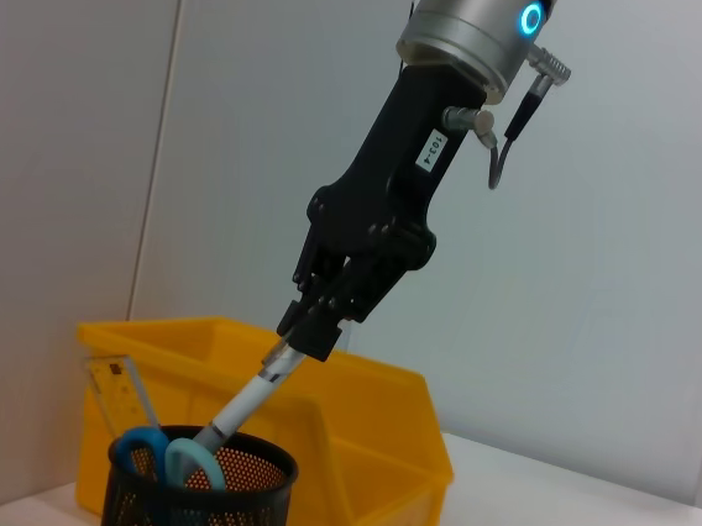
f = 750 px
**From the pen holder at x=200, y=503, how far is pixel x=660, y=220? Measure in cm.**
Just about 62.7 centimetres.

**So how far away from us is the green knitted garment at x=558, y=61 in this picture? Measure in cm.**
The camera can't see the green knitted garment from here.

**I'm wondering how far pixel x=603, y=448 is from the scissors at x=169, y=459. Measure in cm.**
I get 60.2 centimetres.

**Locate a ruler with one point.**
x=120, y=392

